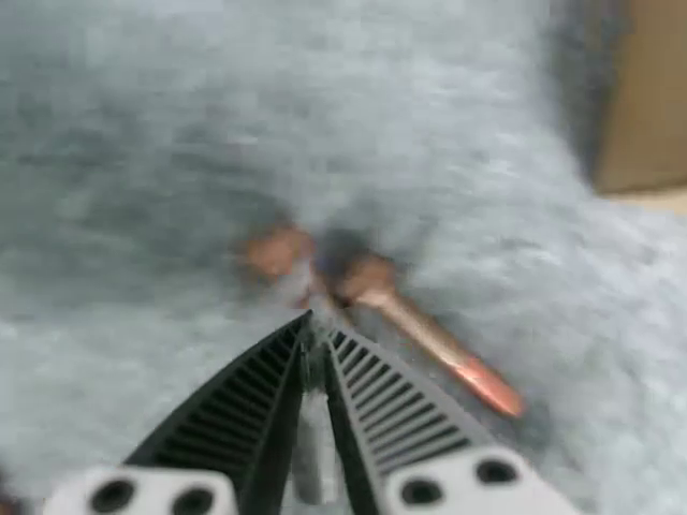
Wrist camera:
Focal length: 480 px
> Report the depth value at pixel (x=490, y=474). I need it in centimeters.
About 7.5 centimeters
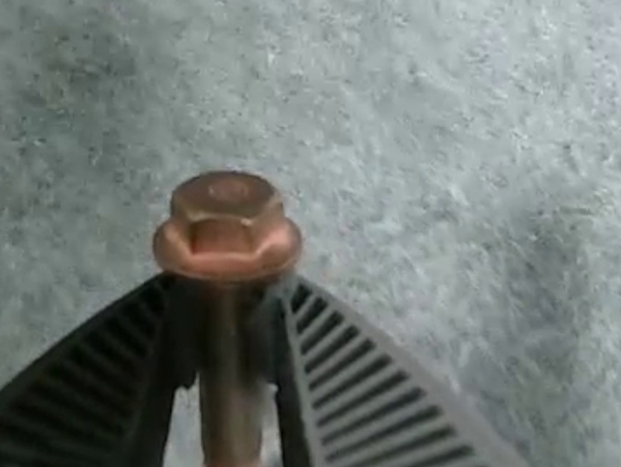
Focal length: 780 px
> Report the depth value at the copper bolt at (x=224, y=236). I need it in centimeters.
About 11.9 centimeters
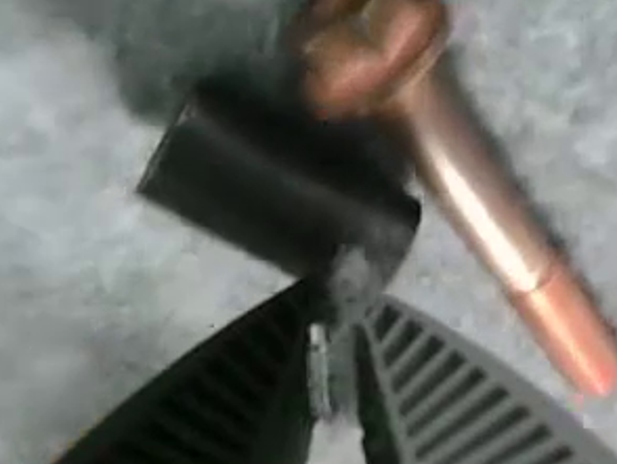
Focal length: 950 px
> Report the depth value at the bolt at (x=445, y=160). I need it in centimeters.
About 11.7 centimeters
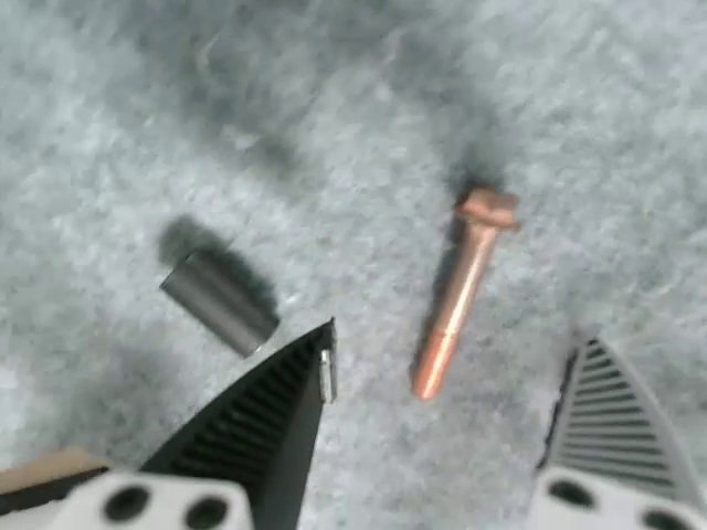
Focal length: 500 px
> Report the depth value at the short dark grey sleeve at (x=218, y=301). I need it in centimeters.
About 14.4 centimeters
